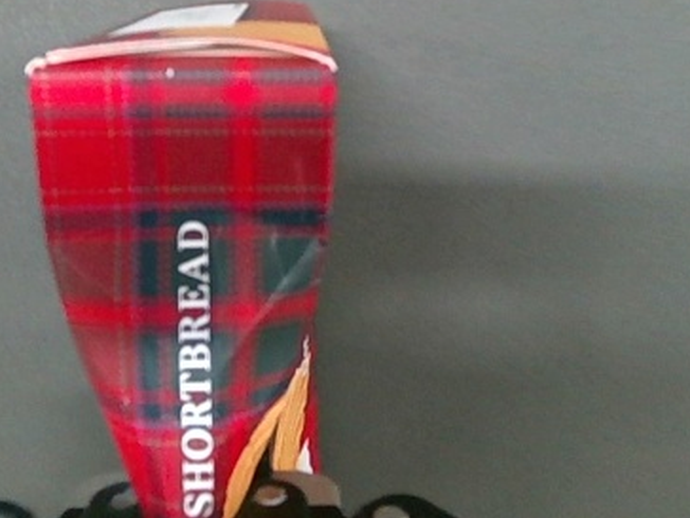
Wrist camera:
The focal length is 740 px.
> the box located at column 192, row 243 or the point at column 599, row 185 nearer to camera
The box located at column 192, row 243 is in front.
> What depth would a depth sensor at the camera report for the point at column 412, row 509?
The camera is 0.113 metres from the point at column 412, row 509.
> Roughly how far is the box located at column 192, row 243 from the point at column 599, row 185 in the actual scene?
~0.157 metres
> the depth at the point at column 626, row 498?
Depth: 0.256 metres.
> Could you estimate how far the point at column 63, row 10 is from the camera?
Around 0.190 metres.
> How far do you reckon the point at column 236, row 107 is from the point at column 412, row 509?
It's about 0.064 metres.
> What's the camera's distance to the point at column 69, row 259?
The depth is 0.100 metres.
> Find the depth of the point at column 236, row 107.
About 0.098 metres from the camera.
